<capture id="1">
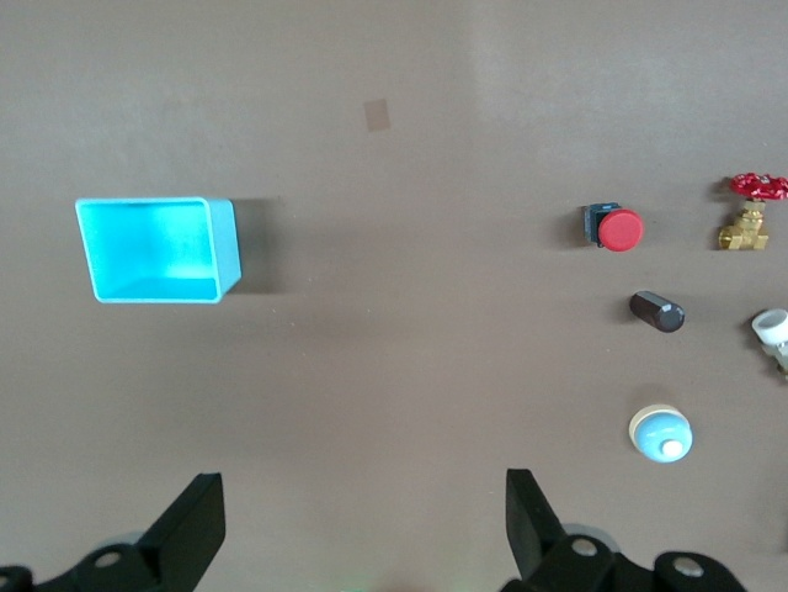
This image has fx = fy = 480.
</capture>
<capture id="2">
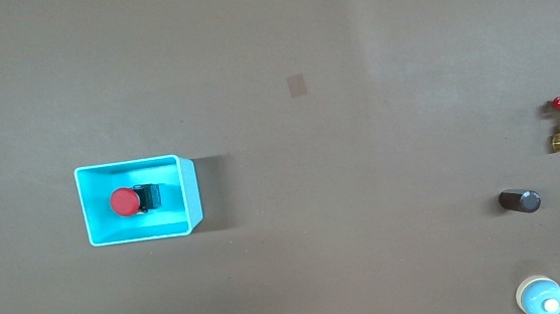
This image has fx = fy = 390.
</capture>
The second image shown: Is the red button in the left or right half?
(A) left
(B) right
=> A
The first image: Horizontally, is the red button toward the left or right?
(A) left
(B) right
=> B
